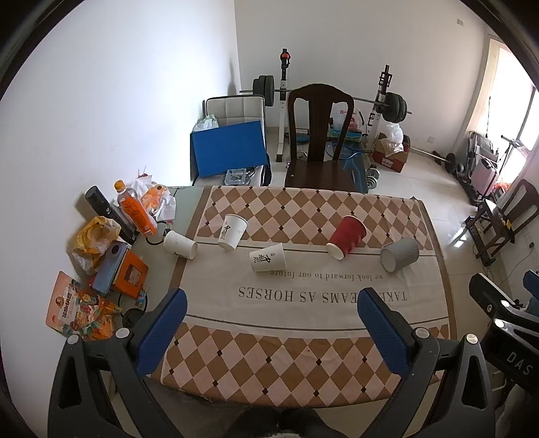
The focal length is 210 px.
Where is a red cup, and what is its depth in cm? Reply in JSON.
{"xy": [350, 231], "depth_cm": 53.3}
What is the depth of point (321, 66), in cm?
156.1
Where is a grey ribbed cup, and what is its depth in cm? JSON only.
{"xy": [399, 254], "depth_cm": 48.1}
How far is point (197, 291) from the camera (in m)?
0.519
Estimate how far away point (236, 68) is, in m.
1.640
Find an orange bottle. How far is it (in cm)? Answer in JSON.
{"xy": [130, 202], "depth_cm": 48.6}
